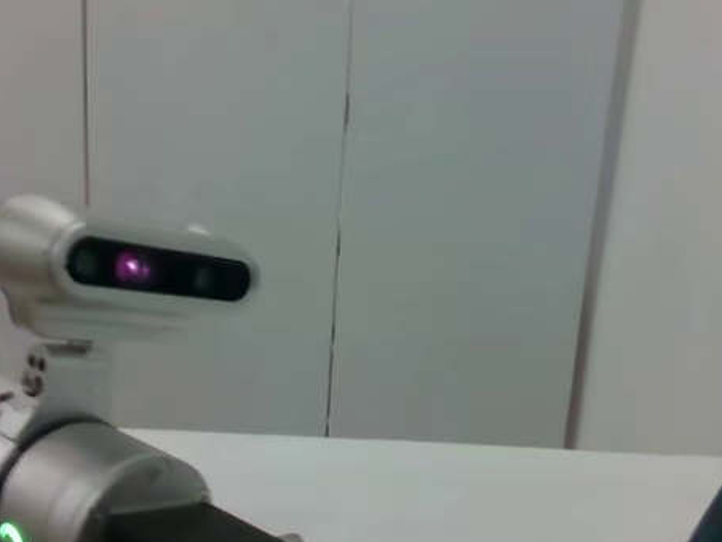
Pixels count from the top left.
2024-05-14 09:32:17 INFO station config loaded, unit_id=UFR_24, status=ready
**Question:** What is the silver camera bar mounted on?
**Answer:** A robot arm

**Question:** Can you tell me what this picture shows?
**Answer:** A silver robot arm with a camera mounted on it stands at the left, in front of a white surface and pale grey wall panels.

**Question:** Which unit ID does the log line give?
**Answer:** UFR_24

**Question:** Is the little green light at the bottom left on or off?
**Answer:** The green light is on.

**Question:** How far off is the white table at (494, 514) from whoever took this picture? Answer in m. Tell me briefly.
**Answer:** The white table at (494, 514) sits about 0.63m away.

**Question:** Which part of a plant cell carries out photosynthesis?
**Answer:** The chloroplast

